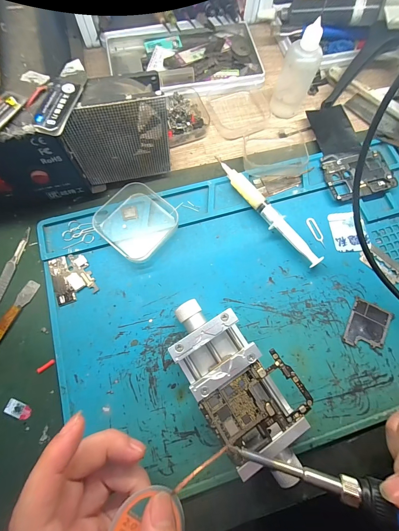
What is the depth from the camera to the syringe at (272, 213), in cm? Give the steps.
Edges: (219, 162), (317, 264)
Real span across the view ≈ 13.7 cm
Apparent span = √((317 − 219)² + (264 − 162)²) = 141 px
Focal length ≈ 250 px
Distance from the camera = focal length × real span / apparent span = 250 × 13.7 / 141 = 24.3 cm
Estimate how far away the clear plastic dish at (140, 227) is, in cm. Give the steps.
Edges: (111, 197), (162, 244)
Real span across the view ≈ 6.6 cm
Apparent span = √((162 − 111)² + (244 − 197)²) = 69 px
Distance from the camera = focal length × real span / apparent span = 250 × 6.6 / 69 = 23.9 cm
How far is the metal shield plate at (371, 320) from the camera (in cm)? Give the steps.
Edges: (367, 302), (352, 346)
Real span across the view ≈ 4.1 cm
Apparent span = √((367 − 352)² + (346 − 302)²) = 46 px
Distance from the camera = focal length × real span / apparent span = 250 × 4.1 / 46 = 22.3 cm
